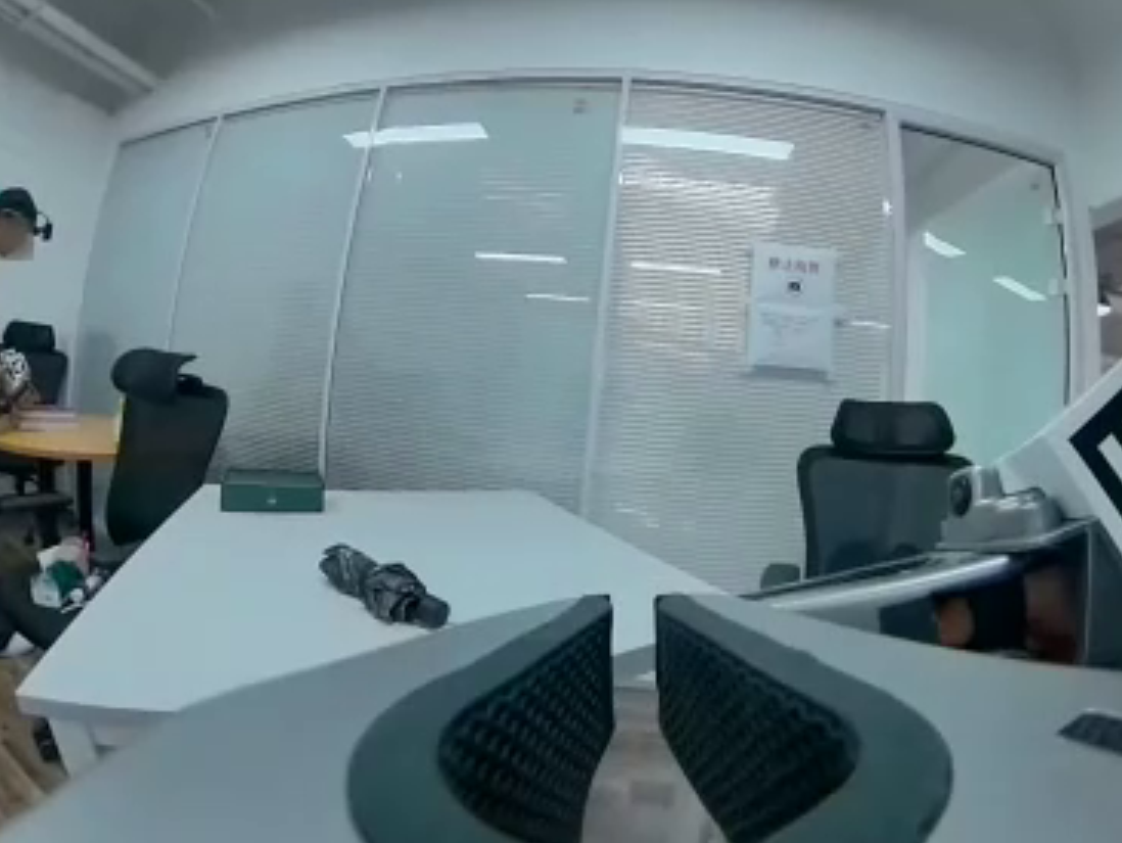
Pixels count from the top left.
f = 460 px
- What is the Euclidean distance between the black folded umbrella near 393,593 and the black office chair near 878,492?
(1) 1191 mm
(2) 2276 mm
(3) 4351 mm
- 1
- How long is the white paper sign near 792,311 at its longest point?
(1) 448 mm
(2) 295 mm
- 1
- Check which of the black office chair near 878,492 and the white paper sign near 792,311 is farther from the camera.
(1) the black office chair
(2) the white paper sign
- 2
